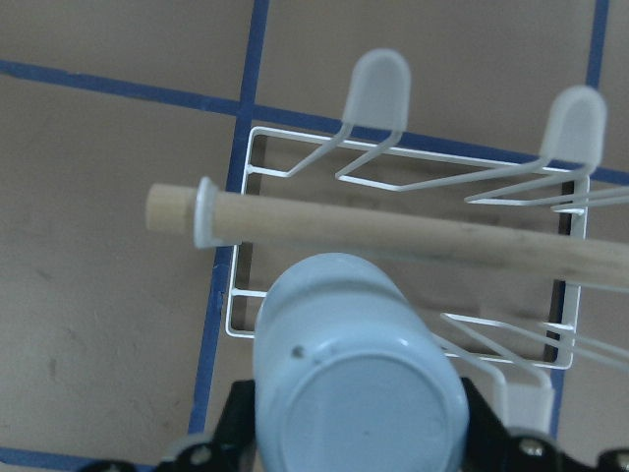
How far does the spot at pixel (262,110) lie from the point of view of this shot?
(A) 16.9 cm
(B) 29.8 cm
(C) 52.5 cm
(B) 29.8 cm
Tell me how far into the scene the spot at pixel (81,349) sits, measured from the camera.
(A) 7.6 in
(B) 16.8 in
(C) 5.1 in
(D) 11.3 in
(D) 11.3 in
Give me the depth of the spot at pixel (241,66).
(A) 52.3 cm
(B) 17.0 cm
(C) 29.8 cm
(C) 29.8 cm
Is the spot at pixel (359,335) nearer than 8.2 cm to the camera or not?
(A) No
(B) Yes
(A) No
